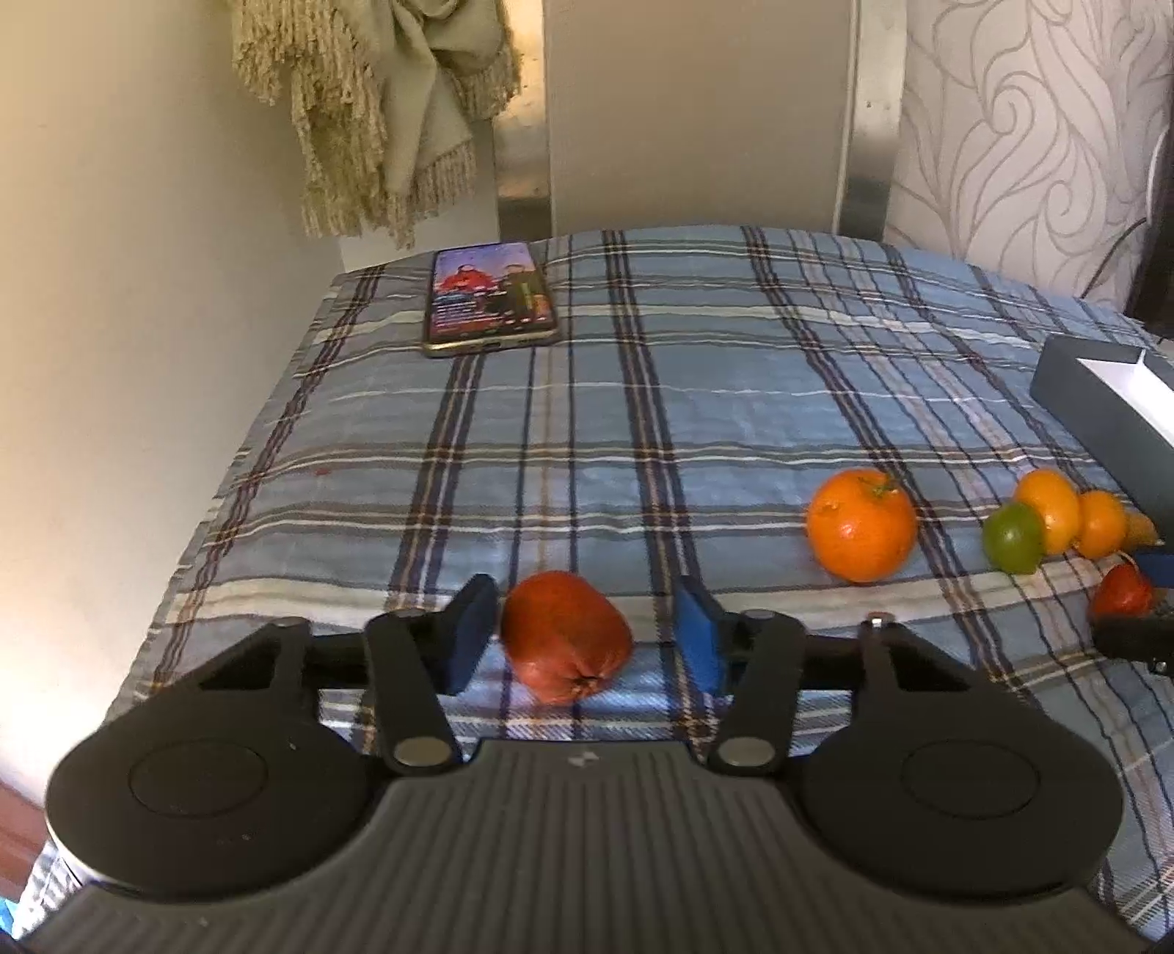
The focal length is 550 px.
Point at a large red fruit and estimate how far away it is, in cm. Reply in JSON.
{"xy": [569, 635], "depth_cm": 13.0}
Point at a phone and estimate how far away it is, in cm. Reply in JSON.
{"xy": [487, 296], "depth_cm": 33.3}
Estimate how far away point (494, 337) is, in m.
0.293
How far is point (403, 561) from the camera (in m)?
0.181
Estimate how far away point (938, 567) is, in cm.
17.2
